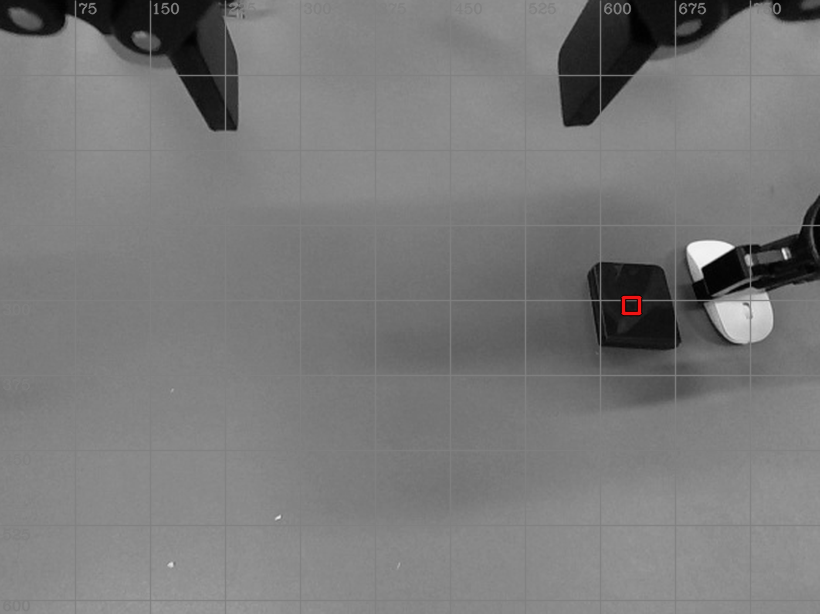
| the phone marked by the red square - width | 7.7 cm. |
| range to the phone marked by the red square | 50.7 cm. |
